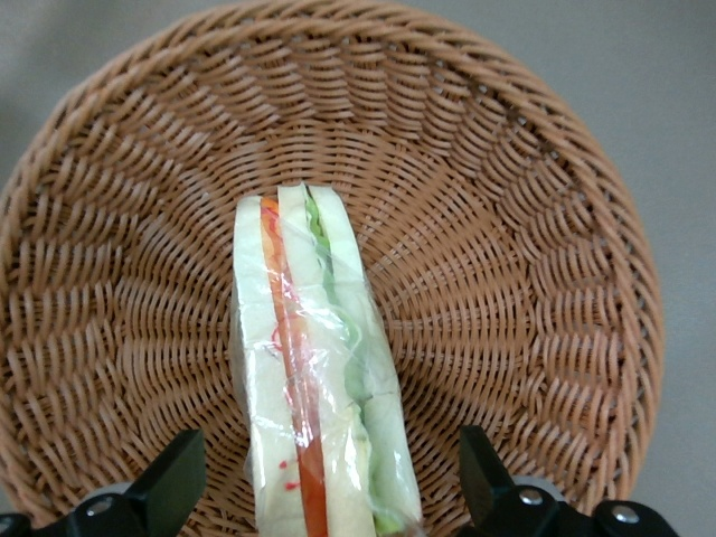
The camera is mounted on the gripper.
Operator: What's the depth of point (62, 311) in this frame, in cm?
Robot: Roughly 20.8 cm
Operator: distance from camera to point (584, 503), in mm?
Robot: Roughly 181 mm
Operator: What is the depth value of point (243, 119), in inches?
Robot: Roughly 8.4 in
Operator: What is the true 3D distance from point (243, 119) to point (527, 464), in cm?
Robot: Roughly 21.8 cm
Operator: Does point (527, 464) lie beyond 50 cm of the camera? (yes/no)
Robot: No
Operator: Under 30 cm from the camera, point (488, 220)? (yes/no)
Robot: Yes
